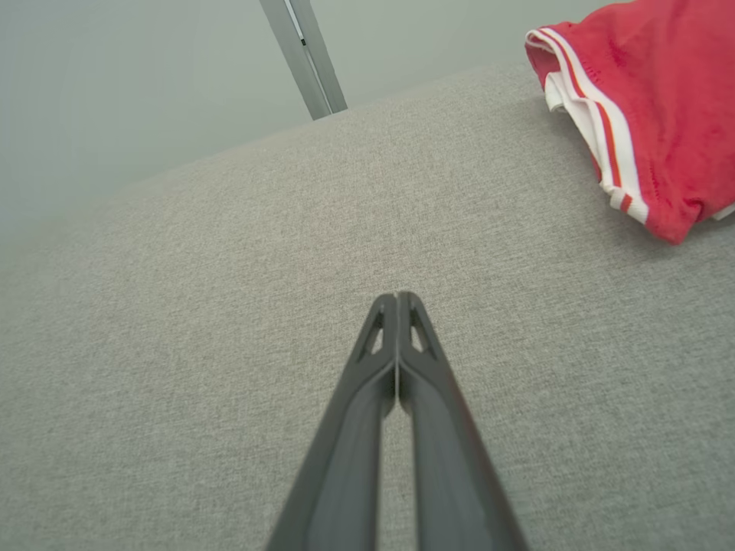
Q1. dist the garment at [713, 106] to pixel [672, 29]? Use m.
A1. 0.059 metres.

Q2. From the camera's viewpoint, is the garment at [713, 106] closer in than pixel [132, 102]? (yes/no)
A2. Yes.

Q3. How much farther off is pixel [240, 79] than pixel [672, 29]? Use m.
A3. 0.441 metres.

Q4. What is the depth value of pixel [387, 65]? Use m.
A4. 0.624 metres.

Q5. How far is pixel [282, 119] from me, looking through this camera? Use m.
A5. 0.672 metres.

Q6. Depth of pixel [568, 518] from the viewer? Use m.
A6. 0.120 metres.

Q7. What distance is pixel [446, 226] from the camera at? Use m.
A7. 0.213 metres.

